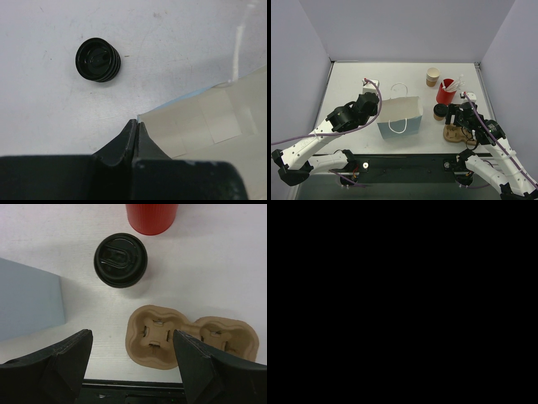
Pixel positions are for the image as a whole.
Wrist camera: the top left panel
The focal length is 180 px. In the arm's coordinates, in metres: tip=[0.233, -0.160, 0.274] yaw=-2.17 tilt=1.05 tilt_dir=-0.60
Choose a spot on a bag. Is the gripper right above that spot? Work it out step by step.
Bag: at (216, 130)
Spot straight below the gripper: (142, 130)
Offset right in the picture ≈ 0.165 m
Offset up in the picture ≈ 0.003 m
Picture right, in the arm's axes = (cos(yaw), sin(yaw)) = (cos(-2.17), sin(-2.17)) = (-0.564, -0.826)
Picture up, in the arm's axes = (-sin(yaw), cos(yaw)) = (0.826, -0.564)
Move = offset right * picture right + offset up * picture up = 0.165 * (-0.564, -0.826) + 0.003 * (0.826, -0.564) = (-0.091, -0.138) m
Target = tip + move = (0.233, -0.160) + (-0.091, -0.138) = (0.142, -0.298) m
Length of the move = sqrt((-0.091)^2 + (-0.138)^2) = 0.165 m
Lined up (within 0.02 m)? 0.165 >= 0.02, so no
